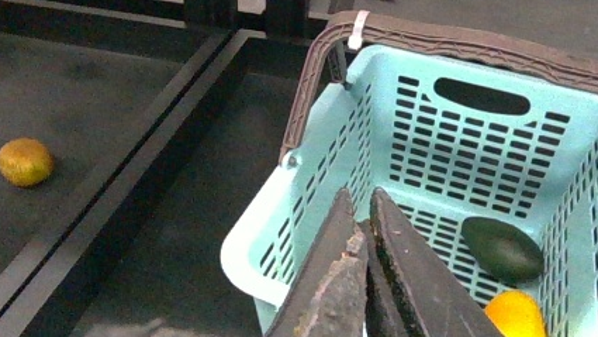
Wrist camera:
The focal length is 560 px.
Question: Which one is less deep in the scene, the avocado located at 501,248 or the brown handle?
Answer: brown handle

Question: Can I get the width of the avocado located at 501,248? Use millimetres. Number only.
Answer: 57

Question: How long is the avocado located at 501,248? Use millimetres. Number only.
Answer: 93

